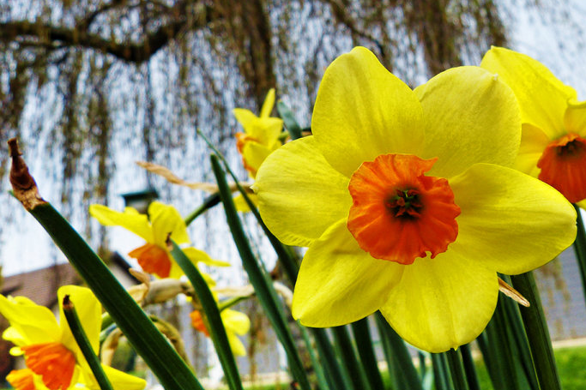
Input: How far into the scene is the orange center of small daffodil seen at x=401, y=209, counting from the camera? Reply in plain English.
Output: In camera coordinates, the orange center of small daffodil seen at x=401, y=209 has a depth of 20.4 cm.
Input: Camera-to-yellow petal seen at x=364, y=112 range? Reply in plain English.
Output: The yellow petal seen at x=364, y=112 lies at roughly 19.8 cm from the camera.
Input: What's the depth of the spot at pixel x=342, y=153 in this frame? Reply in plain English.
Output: The depth of the spot at pixel x=342, y=153 is 19.9 cm.
